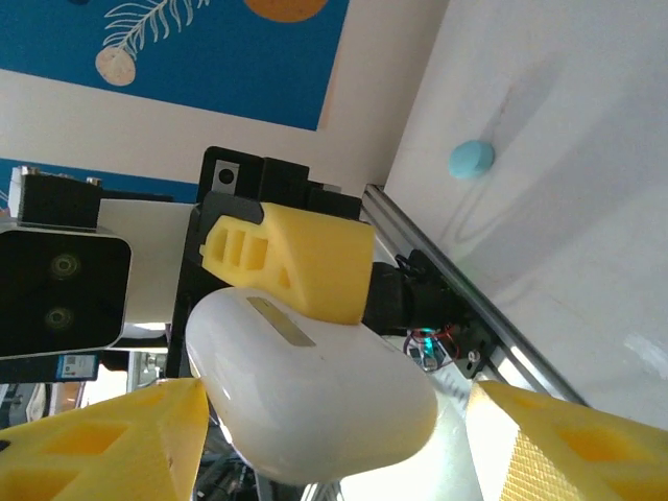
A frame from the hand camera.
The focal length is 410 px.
**What's the camera's distance to the charging case at x=313, y=397?**
7.0cm

**What's the camera's distance to the point at x=181, y=170?**
66.3cm

**What's the camera's distance to the point at x=364, y=179?**
77.5cm

**What's the camera's distance to the point at x=344, y=350?**
8.3cm

**What's the camera's distance to the point at x=646, y=454?**
6.1cm

**What's the camera's distance to the point at x=290, y=24?**
59.8cm

